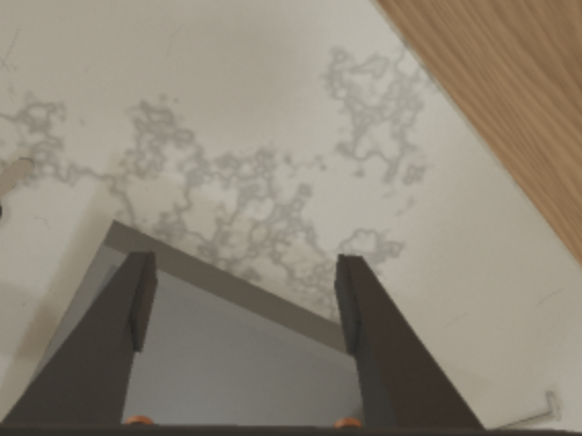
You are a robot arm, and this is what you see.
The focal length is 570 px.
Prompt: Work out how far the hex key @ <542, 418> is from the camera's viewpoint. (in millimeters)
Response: 321 mm

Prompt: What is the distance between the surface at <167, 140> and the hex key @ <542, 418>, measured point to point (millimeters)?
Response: 250 mm

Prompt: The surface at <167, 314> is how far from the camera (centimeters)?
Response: 27.2 cm

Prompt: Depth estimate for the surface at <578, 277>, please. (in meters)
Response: 0.279 m

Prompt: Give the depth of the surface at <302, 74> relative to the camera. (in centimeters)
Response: 22.2 cm

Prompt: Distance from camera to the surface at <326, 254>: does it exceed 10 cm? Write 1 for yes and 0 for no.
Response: 1

